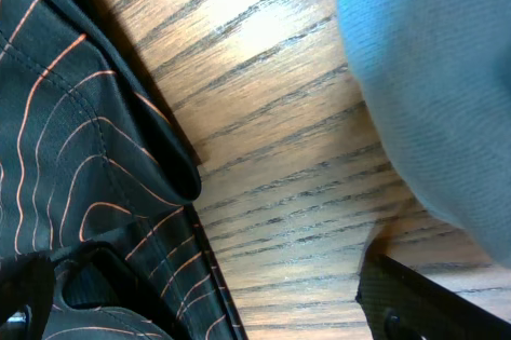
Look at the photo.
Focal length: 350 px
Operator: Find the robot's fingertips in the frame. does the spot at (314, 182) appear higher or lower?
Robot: higher
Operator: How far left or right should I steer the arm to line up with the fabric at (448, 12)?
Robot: 3.3 cm right
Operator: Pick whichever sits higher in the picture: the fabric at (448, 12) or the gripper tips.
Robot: the fabric at (448, 12)
